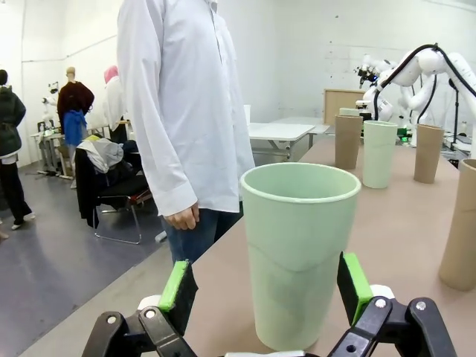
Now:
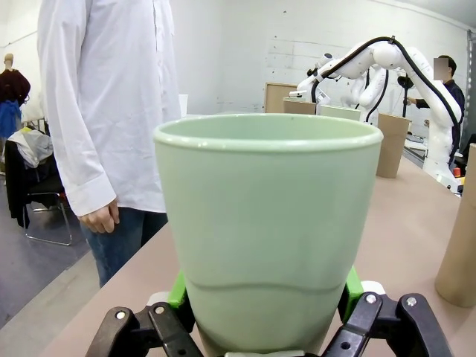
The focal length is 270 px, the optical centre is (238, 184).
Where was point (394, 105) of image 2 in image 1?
[448, 105]
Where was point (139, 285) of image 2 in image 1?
[223, 262]
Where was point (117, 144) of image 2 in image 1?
[196, 158]
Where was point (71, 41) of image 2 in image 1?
[152, 74]
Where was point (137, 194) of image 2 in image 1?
[214, 198]
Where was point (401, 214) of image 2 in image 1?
[429, 216]
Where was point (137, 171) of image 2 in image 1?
[212, 179]
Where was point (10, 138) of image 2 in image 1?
[79, 146]
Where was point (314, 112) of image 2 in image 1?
[362, 126]
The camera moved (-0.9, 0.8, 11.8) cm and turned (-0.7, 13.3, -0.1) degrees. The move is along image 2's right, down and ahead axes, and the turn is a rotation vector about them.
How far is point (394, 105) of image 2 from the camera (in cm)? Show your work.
In image 1: (448, 105)
Lens distortion: too large to triangulate
Depth: about 281.0 cm
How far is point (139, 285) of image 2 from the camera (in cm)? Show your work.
In image 1: (223, 262)
Lens distortion: too large to triangulate
Depth: about 23.8 cm
